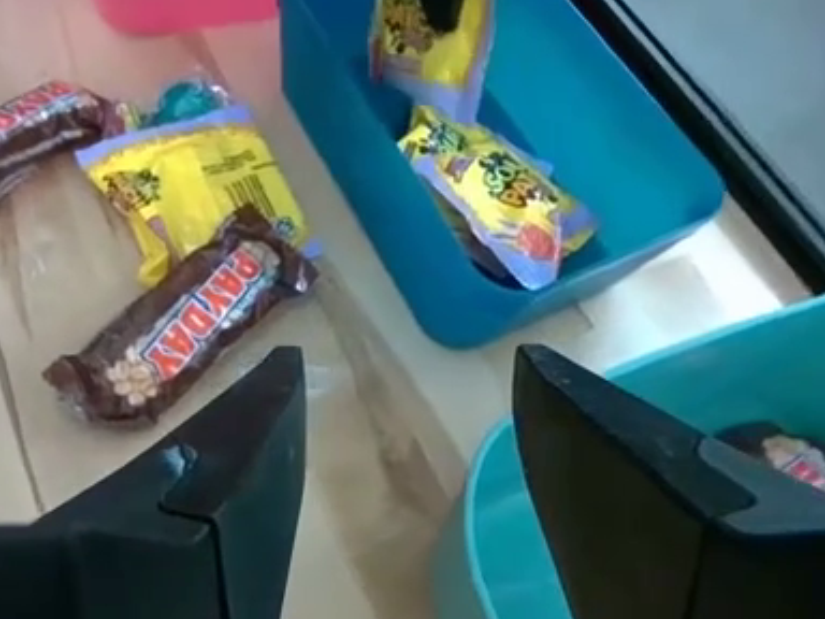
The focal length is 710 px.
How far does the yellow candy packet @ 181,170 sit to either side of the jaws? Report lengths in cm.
Left 8.6 cm
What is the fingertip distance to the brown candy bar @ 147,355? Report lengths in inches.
Roughly 6.2 in
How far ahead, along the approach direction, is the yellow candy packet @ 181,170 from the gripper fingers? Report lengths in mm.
Roughly 192 mm
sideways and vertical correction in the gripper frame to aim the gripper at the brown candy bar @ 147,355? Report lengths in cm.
Left 8.5 cm, then down 5.8 cm
